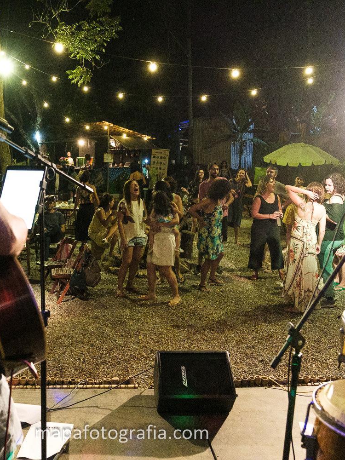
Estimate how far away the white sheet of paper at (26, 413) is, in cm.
322.3
